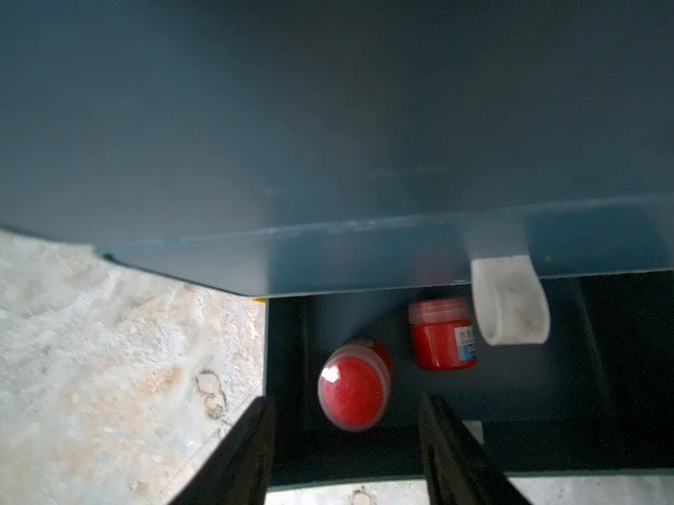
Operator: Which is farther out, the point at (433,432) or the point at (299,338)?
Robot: The point at (299,338) sits farther back.
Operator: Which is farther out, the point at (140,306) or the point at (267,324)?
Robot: The point at (140,306) sits farther back.
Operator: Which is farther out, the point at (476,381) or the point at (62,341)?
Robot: The point at (62,341) sits farther back.
